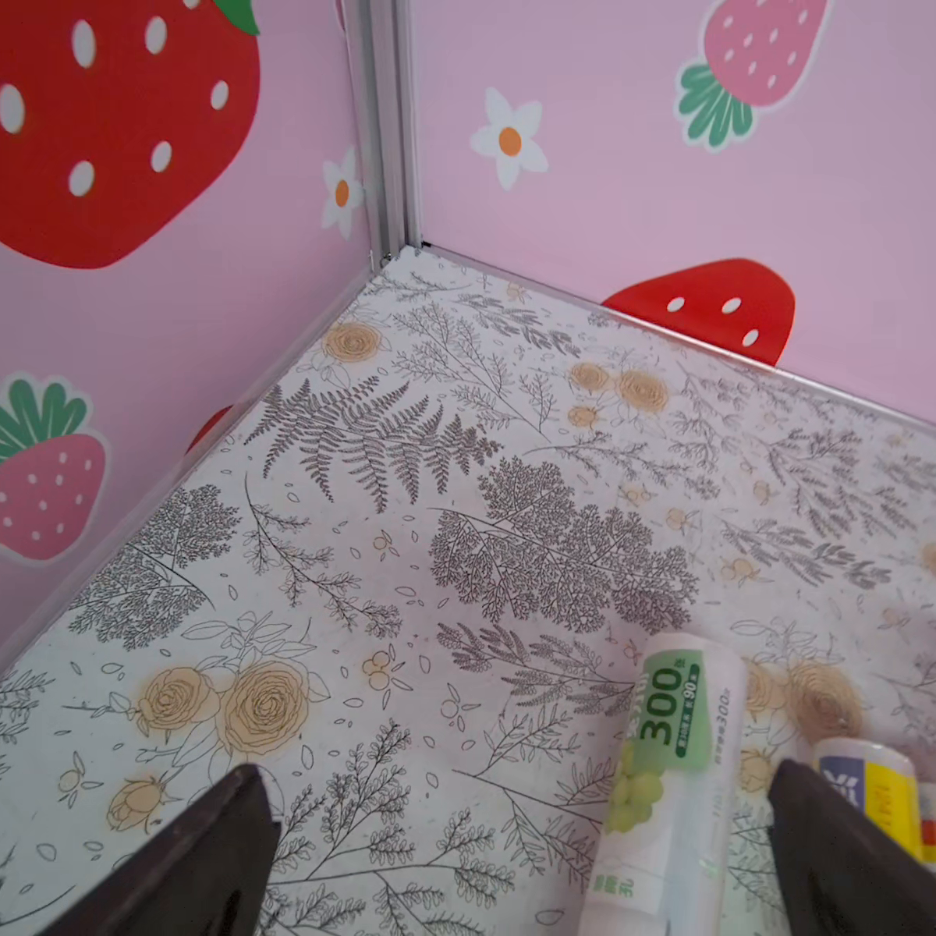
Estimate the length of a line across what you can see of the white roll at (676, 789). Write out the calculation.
Real size ≈ 4.7 cm
Endpoints: (614, 782), (734, 796)
Apparent size = √((734 - 614)² + (796 - 782)²) = 121 px
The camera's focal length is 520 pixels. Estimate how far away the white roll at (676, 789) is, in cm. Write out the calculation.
Distance from the camera = focal length × real size / apparent size = 520 × 4.7 / 121 = 20.2 cm
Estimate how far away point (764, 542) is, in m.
0.33
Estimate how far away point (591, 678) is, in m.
0.27
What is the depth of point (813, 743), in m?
0.26
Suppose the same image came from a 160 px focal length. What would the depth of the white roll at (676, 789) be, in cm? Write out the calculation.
Distance from the camera = focal length × real size / apparent size = 160 × 4.7 / 121 = 6.2 cm
